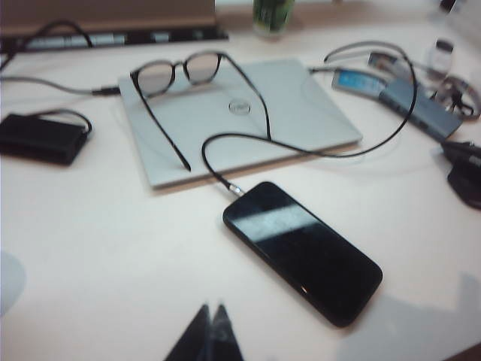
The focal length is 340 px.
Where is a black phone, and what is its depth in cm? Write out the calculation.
Pixel: (333, 274)
Edge pixels: (244, 195), (365, 304)
Size in pixels = sqrt((365 - 244)^2 + (304 - 195)^2) = 163 px
Actual size ≈ 16.3 cm
Depth = focal length * actual size / size in pixels = 340 * 16.3 / 163 = 34.0 cm
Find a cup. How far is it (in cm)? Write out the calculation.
Pixel: (271, 14)
Edge pixels: (253, 18), (288, 18)
Size in pixels = 288 - 253 = 35 px
Actual size ≈ 6.4 cm
Depth = focal length * actual size / size in pixels = 340 * 6.4 / 35 = 62.2 cm
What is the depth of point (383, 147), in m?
0.49
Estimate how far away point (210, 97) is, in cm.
49.0
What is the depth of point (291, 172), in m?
0.43
